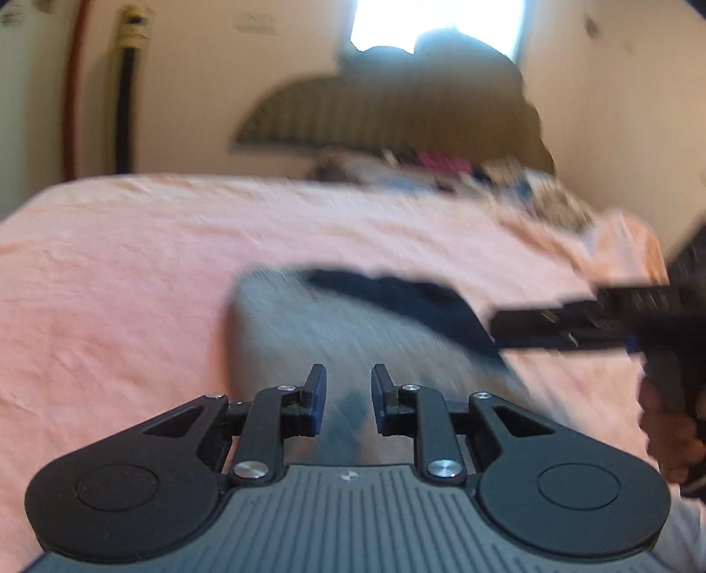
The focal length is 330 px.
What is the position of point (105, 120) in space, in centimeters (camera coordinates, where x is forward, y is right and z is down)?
(78.6, -83.7, -59.3)

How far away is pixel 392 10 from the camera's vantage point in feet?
3.590

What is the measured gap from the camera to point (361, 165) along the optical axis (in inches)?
44.55

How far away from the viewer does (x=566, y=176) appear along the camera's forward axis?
1969 mm

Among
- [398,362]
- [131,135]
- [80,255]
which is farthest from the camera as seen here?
[131,135]

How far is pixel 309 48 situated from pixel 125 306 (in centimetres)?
131.3

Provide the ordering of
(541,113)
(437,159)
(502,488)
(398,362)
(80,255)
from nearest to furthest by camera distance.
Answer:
(502,488), (398,362), (80,255), (437,159), (541,113)

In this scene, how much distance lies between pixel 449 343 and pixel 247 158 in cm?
127.6

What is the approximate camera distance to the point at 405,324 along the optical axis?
0.824ft

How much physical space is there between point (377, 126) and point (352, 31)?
1.554ft

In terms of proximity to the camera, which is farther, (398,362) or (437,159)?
(437,159)

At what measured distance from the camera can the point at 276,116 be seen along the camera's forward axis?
118.9cm

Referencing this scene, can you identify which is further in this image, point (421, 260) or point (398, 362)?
point (421, 260)

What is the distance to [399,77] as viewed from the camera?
4.107ft

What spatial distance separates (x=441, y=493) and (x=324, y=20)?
1.521 metres

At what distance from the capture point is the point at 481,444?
0.247 ft

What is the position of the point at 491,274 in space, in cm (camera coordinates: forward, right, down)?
(45.2, 20.8, -2.8)

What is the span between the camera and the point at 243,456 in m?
0.064

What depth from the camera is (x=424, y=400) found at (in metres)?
0.093

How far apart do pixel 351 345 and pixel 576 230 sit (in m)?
1.418

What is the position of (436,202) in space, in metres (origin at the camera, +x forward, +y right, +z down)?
(0.742, 0.207, -0.213)

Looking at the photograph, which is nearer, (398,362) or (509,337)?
(398,362)

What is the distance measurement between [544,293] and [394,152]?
1222 mm
